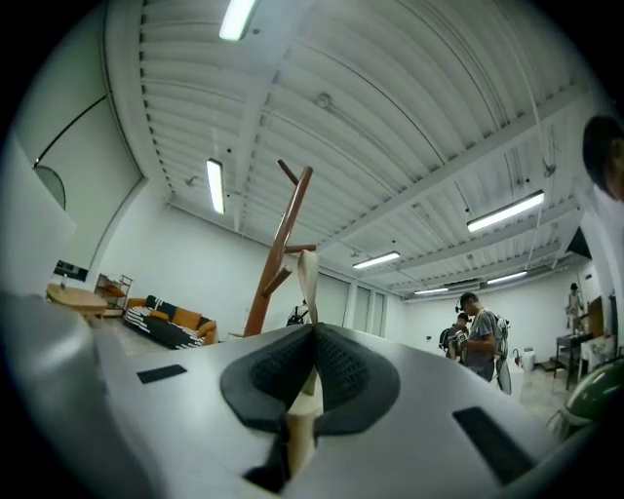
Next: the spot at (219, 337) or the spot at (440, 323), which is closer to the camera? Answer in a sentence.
The spot at (219, 337) is closest.
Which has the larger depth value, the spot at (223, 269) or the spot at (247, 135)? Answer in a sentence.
That would be the spot at (223, 269).
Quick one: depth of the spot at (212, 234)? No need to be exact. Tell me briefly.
Estimated at 12 ft.
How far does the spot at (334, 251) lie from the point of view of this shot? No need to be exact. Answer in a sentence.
It's about 14 ft away.
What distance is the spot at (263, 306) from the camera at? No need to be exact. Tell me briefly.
Looks like 1 ft.
